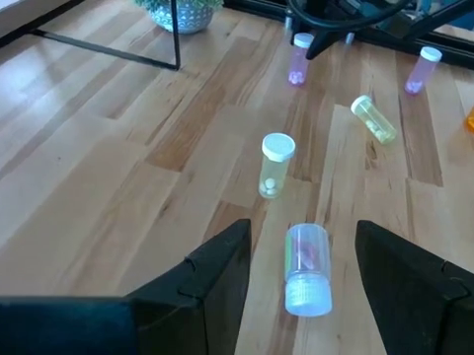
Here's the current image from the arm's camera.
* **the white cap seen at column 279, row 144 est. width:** 3 centimeters
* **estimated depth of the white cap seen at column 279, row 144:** 26 centimeters
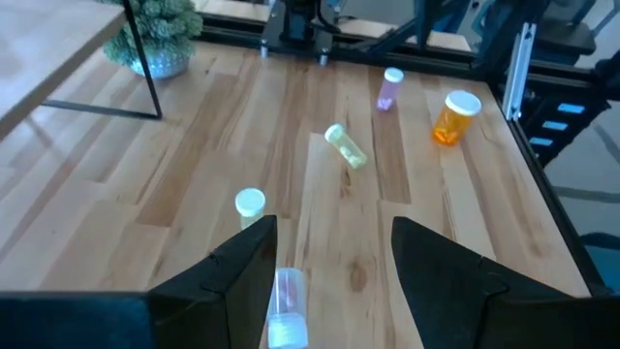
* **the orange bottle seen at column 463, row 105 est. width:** 4 centimeters
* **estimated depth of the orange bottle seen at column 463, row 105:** 42 centimeters
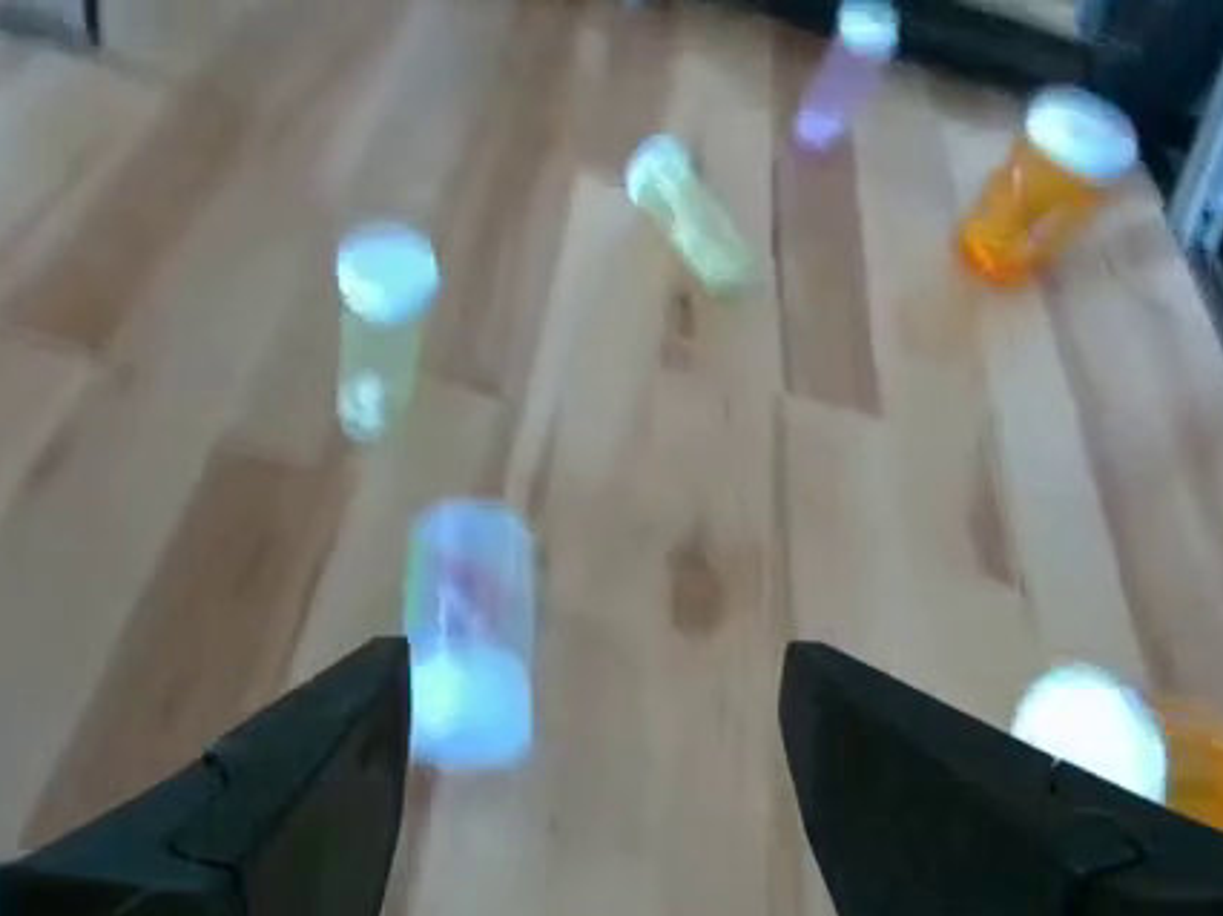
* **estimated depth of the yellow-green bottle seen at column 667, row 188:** 38 centimeters
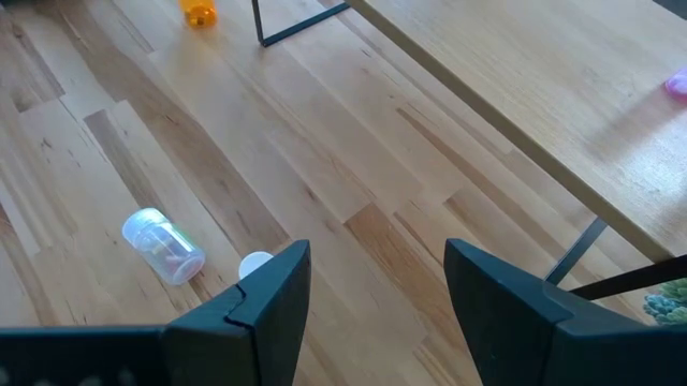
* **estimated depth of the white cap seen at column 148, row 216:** 27 centimeters
